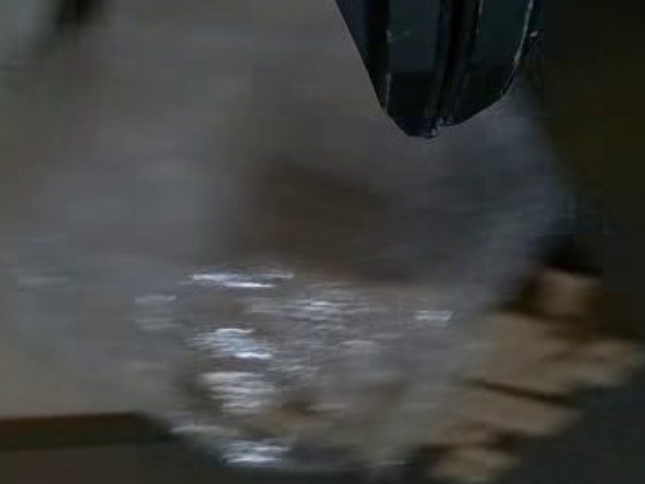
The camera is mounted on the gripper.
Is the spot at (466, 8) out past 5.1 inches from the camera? Nope
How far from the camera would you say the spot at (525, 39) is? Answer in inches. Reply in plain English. Around 3 inches.
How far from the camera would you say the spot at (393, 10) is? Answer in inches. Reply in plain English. Depth: 3 inches.
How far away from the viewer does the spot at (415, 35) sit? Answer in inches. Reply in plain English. The depth is 3 inches.
